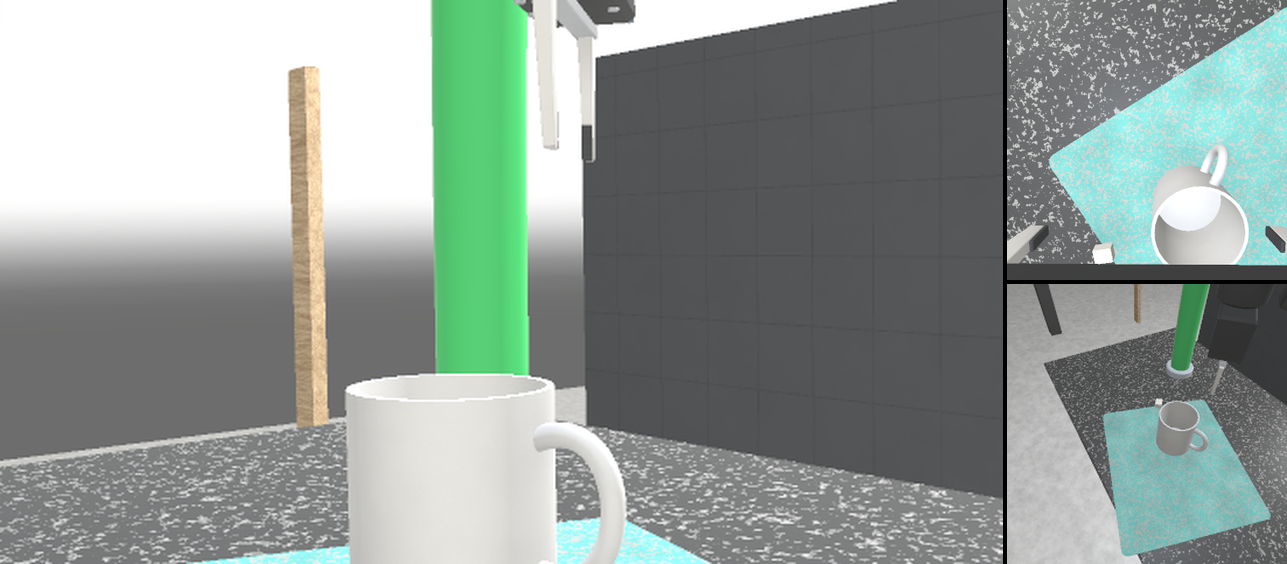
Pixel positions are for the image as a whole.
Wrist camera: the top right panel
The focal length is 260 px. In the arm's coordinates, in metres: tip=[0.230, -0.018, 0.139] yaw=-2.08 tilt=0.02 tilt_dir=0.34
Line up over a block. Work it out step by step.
Block: at (1103, 253)
Spot straight below the gripper: (1157, 162)
Gap right in the image ≈ -0.067 m
Gap up in the image ≈ -0.111 m
Image right, in the arm's axes = (cos(yaw), sin(yaw)) = (cos(-2.08), sin(-2.08)) = (-0.487, -0.873)
Image up, in the arm's axes = (-sin(yaw), cos(yaw)) = (0.873, -0.487)
Move = gap right × image right + gap up × image up = -0.067 × (-0.487, -0.873) + (-0.111) × (0.873, -0.487) = (-0.064, 0.113) m
Target = tip + move = (0.230, -0.018) + (-0.064, 0.113) = (0.166, 0.095) m
Length of the move = √((-0.064)² + 0.113²) = 0.130 m
Lined up to begin with (within 0.02 m)? 0.130 ≥ 0.02, so no
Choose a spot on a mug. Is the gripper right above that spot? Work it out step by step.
Mug: at (1197, 215)
Spot straight below the gripper: (1157, 162)
Gap right in the image ≈ 0.050 m
Gap up in the image ≈ -0.066 m
Image right, in the arm's axes = (cos(yaw), sin(yaw)) = (cos(-2.08), sin(-2.08)) = (-0.487, -0.873)
Image up, in the arm's axes = (-sin(yaw), cos(yaw)) = (0.873, -0.487)
Move = gap right × image right + gap up × image up = 0.050 × (-0.487, -0.873) + (-0.066) × (0.873, -0.487) = (-0.082, -0.012) m
Target = tip + move = (0.230, -0.018) + (-0.082, -0.012) = (0.148, -0.030) m
Length of the move = √((-0.082)² + (-0.012)²) = 0.083 m
Lined up (within 0.02 m)? 0.083 ≥ 0.02, so no
